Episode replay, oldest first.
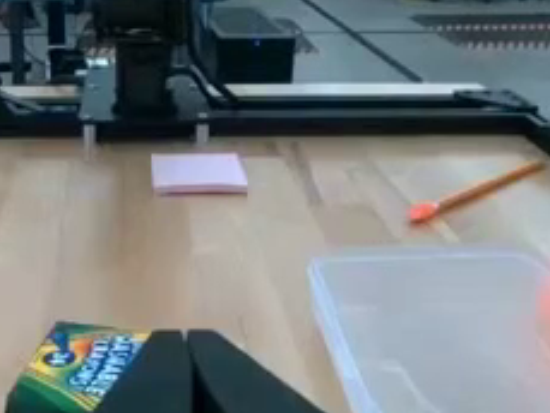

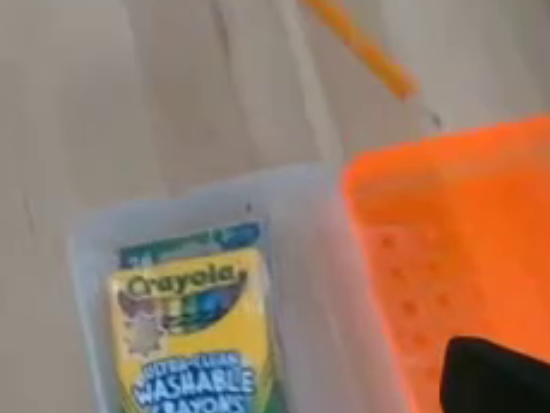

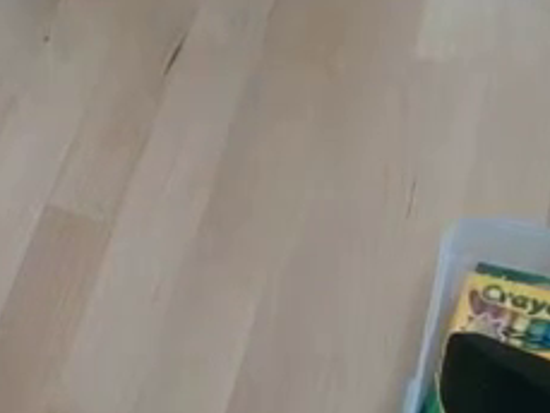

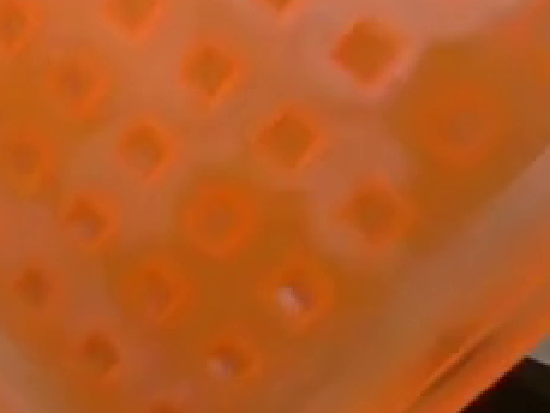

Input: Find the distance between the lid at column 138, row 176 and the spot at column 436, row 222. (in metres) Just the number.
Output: 0.049
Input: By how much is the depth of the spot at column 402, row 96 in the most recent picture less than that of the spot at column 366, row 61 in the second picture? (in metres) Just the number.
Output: 0.324
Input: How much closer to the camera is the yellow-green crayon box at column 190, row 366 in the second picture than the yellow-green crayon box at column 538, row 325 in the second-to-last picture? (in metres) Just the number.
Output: 0.076
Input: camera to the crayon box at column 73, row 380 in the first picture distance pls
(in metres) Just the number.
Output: 0.341
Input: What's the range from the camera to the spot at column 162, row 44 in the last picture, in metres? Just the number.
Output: 0.134
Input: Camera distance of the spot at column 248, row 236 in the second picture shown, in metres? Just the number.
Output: 0.378
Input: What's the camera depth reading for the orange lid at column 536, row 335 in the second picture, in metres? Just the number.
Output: 0.415
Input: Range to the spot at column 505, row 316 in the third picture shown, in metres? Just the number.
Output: 0.419
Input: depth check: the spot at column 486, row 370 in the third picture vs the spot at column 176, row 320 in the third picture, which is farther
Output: spot at column 176, row 320 in the third picture
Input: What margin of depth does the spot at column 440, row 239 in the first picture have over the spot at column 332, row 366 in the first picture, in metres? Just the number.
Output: 0.161
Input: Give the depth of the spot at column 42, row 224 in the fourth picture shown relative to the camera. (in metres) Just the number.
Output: 0.139
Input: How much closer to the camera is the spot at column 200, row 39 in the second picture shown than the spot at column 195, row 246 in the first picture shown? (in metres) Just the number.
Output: 0.103
